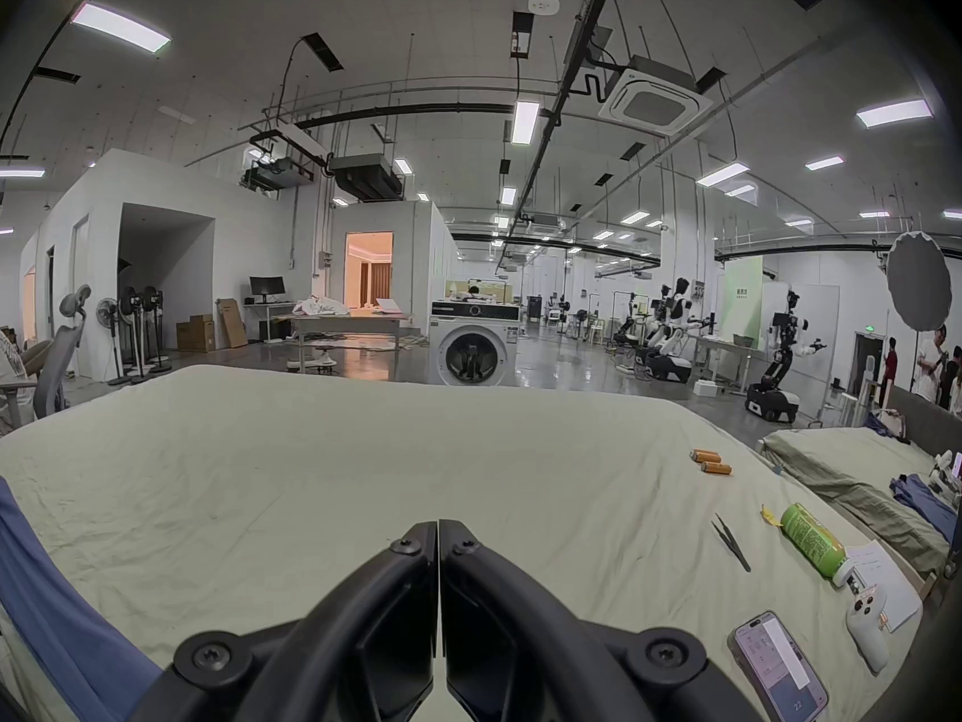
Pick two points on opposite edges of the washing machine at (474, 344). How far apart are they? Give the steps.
Actual size ~ 57.9 cm
Edges: (429, 341), (516, 347)
Apparent size = sqrt((516 - 429)**2 + (347 - 341)**2) = 87 px
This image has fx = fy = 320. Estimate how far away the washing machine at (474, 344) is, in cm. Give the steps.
Distance from the camera = focal length * actual size / apparent size = 320 * 57.9 / 87 = 213.0 cm
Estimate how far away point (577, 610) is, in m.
0.26
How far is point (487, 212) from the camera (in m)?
8.10
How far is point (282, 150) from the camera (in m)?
4.75
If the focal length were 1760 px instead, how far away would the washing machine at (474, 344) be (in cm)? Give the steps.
Distance from the camera = focal length * actual size / apparent size = 1760 * 57.9 / 87 = 1171.3 cm
